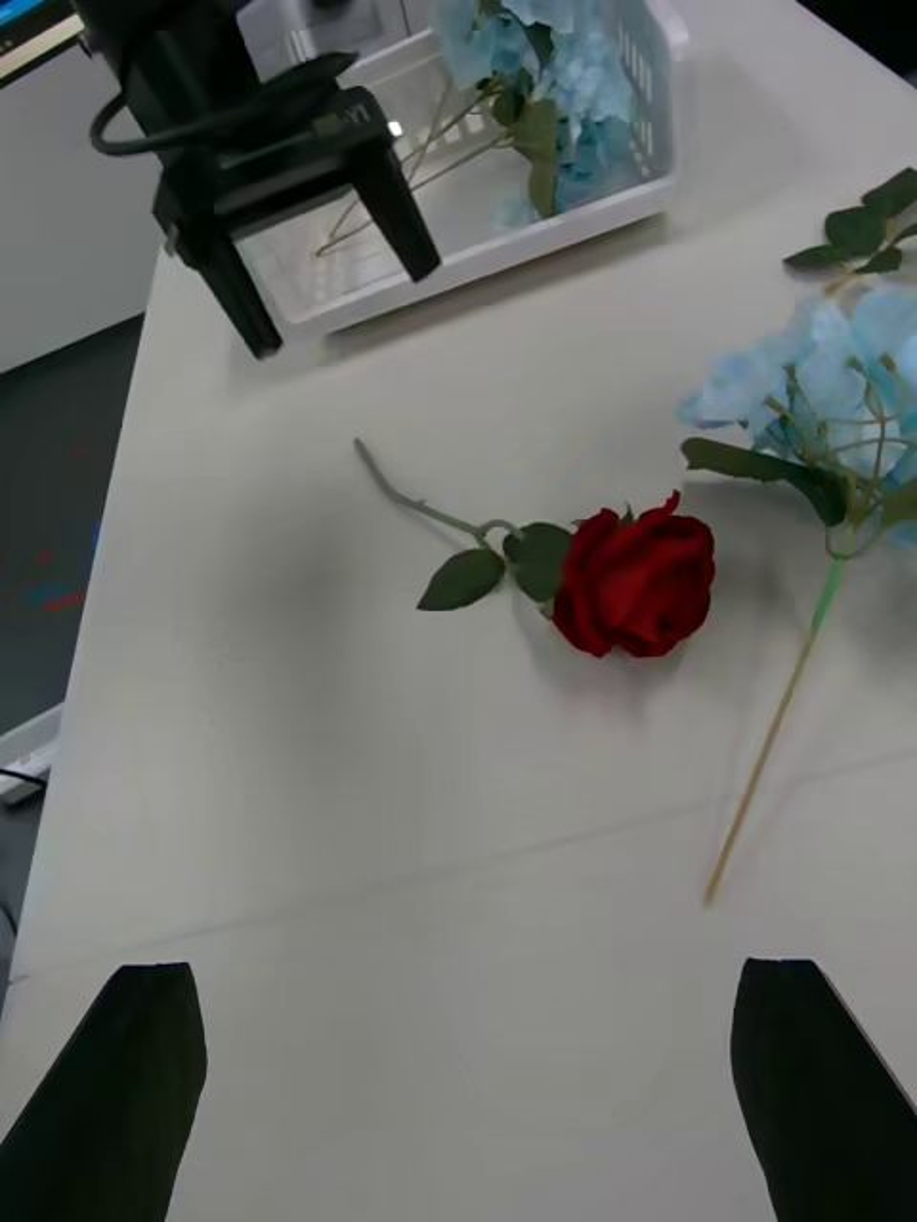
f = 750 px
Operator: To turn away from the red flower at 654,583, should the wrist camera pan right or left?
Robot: left
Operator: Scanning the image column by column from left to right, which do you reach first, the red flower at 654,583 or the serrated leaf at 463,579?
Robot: the serrated leaf
